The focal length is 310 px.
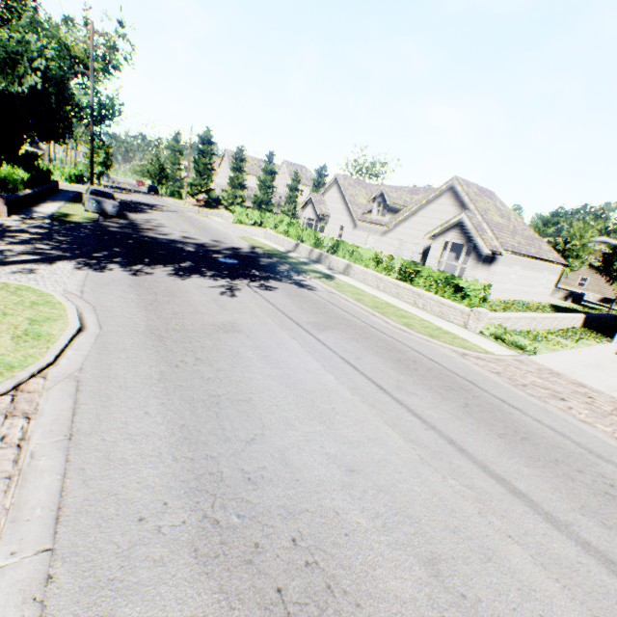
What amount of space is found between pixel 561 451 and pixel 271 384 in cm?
532

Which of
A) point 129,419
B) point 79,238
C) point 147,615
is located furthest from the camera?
point 79,238

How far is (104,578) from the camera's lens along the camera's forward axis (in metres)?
2.45

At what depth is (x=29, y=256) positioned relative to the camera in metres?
9.40

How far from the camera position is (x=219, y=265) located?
14.0 metres

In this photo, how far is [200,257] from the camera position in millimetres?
14664

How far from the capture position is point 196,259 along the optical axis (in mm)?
14086

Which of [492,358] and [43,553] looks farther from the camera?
[492,358]

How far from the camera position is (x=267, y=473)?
12.3 ft

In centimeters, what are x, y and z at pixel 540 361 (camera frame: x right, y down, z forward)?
(779, 177, 1037)

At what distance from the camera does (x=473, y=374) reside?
8.03 meters

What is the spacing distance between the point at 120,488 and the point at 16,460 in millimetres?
1148

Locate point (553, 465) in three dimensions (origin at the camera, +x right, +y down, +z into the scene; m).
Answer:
(4.04, 2.58, 5.08)

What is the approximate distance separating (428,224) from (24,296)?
83.0 ft

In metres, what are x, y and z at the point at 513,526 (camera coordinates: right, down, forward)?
(2.50, 2.67, 3.77)

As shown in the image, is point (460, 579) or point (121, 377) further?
point (121, 377)

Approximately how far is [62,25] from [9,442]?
34.4 meters

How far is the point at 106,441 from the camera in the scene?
3699mm

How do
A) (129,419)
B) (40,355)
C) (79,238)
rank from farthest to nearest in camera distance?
1. (79,238)
2. (40,355)
3. (129,419)

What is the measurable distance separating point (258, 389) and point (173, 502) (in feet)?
7.72

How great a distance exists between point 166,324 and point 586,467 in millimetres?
8529

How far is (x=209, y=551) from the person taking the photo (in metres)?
2.79

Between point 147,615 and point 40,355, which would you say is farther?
point 40,355
